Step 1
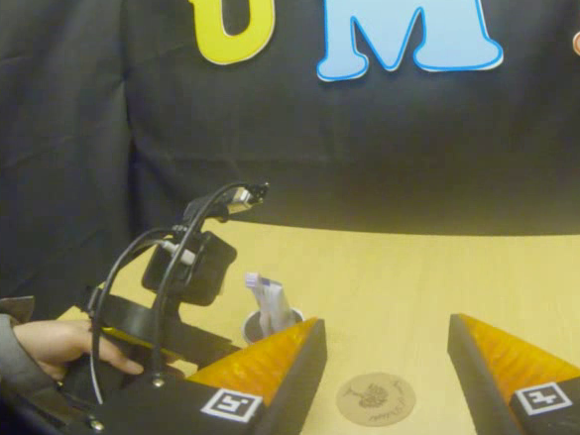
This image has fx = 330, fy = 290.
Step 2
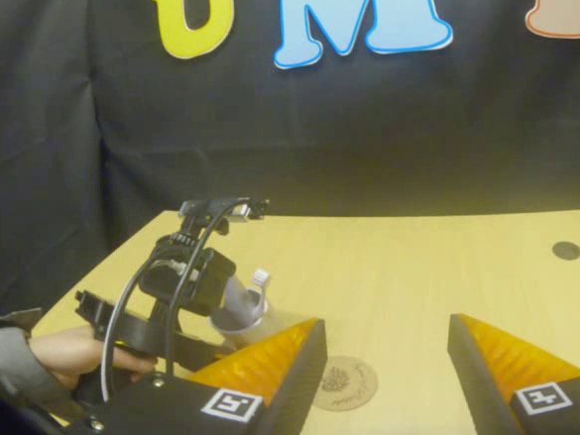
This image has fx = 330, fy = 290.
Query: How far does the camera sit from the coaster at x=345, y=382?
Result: 33.2 centimetres
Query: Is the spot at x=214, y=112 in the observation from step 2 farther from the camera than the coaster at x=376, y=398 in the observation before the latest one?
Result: yes
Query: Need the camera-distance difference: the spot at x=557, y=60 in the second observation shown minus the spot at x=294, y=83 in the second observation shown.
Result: -27.8 centimetres
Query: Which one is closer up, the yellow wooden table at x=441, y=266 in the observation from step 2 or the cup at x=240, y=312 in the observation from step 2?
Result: the cup
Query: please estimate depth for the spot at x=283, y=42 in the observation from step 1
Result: 60.7 centimetres
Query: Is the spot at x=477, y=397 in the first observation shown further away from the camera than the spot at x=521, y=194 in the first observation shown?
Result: no
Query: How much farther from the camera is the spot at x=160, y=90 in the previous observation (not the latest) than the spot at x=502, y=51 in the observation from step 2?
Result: 51.1 centimetres
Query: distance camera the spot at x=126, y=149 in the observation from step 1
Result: 103.1 centimetres
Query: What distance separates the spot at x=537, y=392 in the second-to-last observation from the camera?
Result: 5.6 centimetres
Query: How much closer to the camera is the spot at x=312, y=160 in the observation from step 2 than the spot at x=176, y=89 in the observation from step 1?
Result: 15.4 centimetres
